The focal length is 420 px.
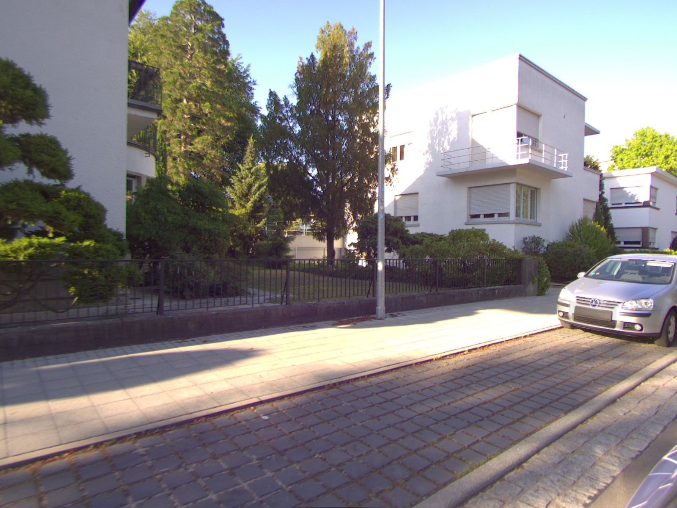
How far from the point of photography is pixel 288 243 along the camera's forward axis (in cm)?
2062

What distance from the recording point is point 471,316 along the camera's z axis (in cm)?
851

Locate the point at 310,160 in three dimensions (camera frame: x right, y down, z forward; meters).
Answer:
(-1.09, -3.45, 16.12)

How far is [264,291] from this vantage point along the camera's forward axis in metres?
11.0

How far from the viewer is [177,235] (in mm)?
10463

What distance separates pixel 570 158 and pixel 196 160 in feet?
80.3

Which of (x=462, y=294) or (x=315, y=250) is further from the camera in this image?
(x=315, y=250)

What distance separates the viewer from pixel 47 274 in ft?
19.3

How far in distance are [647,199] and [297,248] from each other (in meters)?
27.5

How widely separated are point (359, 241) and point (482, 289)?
195 inches

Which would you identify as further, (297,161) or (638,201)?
(638,201)

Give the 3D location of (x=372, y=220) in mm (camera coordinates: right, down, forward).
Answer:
(1153, -1111, 14484)

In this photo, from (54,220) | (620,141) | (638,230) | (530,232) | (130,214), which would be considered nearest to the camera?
(54,220)

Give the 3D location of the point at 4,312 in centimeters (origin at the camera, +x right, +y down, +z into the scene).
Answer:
(-553, 93, 696)

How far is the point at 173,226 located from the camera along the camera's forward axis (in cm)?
1014

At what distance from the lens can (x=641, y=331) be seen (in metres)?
6.73

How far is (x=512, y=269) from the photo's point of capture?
40.2 feet

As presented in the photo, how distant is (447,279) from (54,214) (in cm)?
1016

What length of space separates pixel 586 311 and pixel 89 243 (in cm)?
820

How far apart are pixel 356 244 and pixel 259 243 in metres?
8.58

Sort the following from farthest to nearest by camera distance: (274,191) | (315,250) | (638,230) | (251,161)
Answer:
1. (638,230)
2. (251,161)
3. (315,250)
4. (274,191)

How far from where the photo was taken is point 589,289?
291 inches
